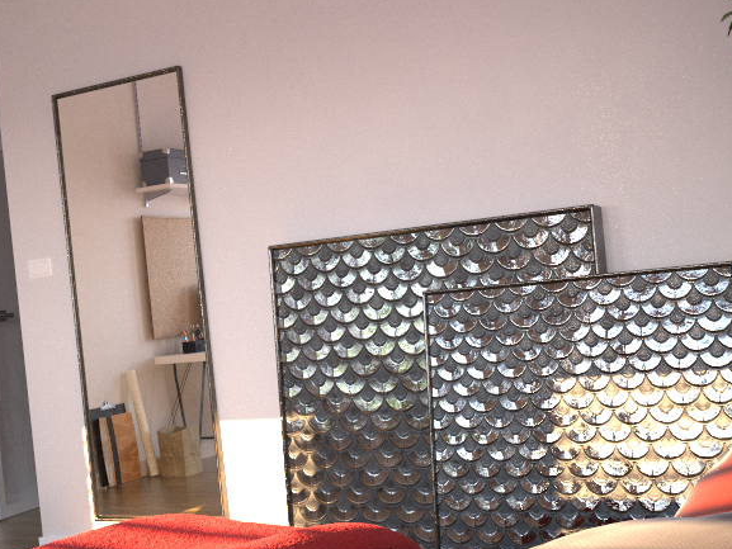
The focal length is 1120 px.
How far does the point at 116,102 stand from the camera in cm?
466

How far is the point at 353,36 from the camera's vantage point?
4170 millimetres

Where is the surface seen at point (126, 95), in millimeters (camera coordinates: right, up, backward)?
(-999, 745, -4637)

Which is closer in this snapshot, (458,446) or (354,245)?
(458,446)

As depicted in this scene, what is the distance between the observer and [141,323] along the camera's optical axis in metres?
4.64

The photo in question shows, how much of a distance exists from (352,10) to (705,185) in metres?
1.43

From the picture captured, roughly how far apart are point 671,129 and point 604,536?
288 cm

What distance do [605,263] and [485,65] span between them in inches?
31.7

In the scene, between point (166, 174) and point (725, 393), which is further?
point (166, 174)

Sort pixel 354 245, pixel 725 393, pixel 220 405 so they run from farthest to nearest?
1. pixel 220 405
2. pixel 354 245
3. pixel 725 393

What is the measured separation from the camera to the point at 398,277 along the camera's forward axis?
4025 mm

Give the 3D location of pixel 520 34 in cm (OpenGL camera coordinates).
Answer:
(53, 82, -388)

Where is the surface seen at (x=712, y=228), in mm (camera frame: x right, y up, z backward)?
(1093, 144, -3633)

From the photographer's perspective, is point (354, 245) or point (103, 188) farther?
point (103, 188)

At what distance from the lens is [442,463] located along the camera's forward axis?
3821 millimetres

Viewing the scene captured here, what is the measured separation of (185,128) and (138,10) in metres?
0.55

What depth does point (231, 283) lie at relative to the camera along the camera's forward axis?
4.45 metres

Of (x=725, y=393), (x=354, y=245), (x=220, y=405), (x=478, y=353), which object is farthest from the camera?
(x=220, y=405)

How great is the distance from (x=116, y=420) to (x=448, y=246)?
1.72m

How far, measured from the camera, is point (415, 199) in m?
4.09

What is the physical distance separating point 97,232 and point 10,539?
1.70m

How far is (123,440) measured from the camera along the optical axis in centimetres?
471

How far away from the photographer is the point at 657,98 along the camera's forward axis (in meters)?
3.69
